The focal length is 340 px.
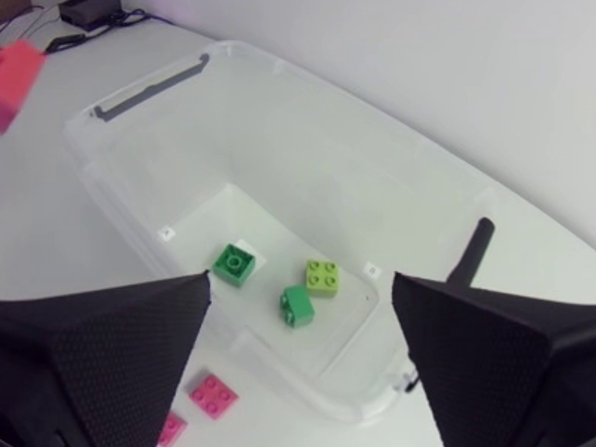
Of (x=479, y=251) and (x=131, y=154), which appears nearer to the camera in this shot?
(x=479, y=251)

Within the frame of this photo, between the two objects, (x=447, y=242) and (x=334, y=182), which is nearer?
(x=447, y=242)

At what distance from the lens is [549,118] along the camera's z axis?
0.37m

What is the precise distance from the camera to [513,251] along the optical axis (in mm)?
400

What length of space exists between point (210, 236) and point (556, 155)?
1.636 feet

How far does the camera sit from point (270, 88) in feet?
0.95

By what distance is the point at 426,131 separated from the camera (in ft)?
1.70

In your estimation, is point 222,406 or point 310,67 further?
point 310,67

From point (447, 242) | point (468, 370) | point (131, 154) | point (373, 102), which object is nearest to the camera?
point (468, 370)

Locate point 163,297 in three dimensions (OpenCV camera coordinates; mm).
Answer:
(-31, 17, 72)

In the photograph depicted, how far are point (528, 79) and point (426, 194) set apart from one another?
11.64 inches

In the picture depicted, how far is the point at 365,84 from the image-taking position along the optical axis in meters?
0.53

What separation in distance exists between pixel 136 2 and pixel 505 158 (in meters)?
0.97

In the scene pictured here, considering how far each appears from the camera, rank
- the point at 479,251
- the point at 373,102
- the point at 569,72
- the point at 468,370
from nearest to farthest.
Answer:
the point at 468,370 < the point at 479,251 < the point at 569,72 < the point at 373,102

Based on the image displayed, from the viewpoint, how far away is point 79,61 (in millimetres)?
568

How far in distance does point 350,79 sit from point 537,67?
1.019 ft

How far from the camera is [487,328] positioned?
0.191 ft

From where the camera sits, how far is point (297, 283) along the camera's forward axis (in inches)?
13.77

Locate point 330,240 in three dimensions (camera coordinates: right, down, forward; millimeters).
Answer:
(34, 18, 362)

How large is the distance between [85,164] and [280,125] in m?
0.18

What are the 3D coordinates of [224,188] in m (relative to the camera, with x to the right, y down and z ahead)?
(-0.091, -0.042, 0.411)

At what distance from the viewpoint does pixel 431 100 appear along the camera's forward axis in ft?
1.56

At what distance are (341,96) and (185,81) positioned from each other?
5.70 inches
